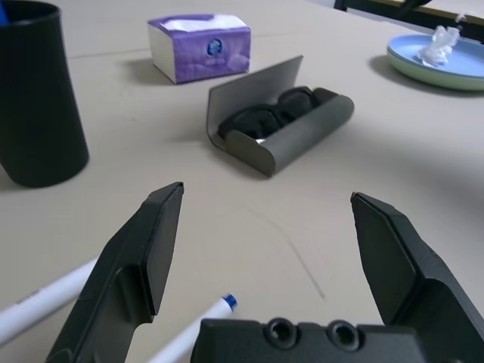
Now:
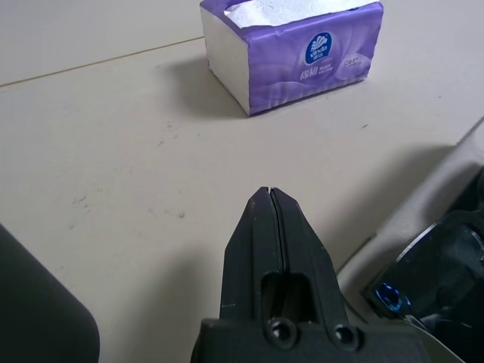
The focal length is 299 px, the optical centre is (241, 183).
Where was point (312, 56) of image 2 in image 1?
[211, 51]
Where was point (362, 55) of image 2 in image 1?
[243, 56]
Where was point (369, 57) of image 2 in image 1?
[247, 58]
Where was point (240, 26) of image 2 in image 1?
[168, 29]
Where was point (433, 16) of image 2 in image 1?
[300, 47]
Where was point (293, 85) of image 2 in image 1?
[201, 68]
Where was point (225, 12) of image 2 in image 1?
[161, 24]
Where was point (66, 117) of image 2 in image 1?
hidden
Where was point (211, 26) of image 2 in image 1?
[153, 34]
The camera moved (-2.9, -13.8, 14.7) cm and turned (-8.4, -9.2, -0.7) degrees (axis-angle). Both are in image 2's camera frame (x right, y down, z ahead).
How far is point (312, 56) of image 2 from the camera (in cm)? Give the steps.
Same point in image 1: (211, 51)
Lens distortion: small
Corrected for the turn = (211, 51) rotated by (8.4, 9.2, 0.7) degrees = (261, -5)
Parallax in y = -5 − 56 = -61 px
Pixels from centre = -5 − 183 = -188 px
Depth = (focal length × move down − pixels from centre × move ahead) ÷ parallax = (299 × (-13.8) − (-188) × 14.7) ÷ (-61) = (-4126.2 − (-2763.6)) ÷ (-61) = -1362.6 ÷ (-61) = 22.3 cm
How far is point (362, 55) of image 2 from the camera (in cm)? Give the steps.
Same point in image 1: (243, 56)
Lens distortion: small
Corrected for the turn = (243, 56) rotated by (8.4, 9.2, 0.7) degrees = (296, -2)
Parallax in x = 296 − 362 = -66 px
Pixels from centre = 296 − 241 = 55 px
Depth = (focal length × move right − pixels from centre × move ahead) ÷ parallax = (299 × (-2.9) − 55 × 14.7) ÷ (-66) = (-867.1 − 808.5) ÷ (-66) = -1675.6 ÷ (-66) = 25.4 cm
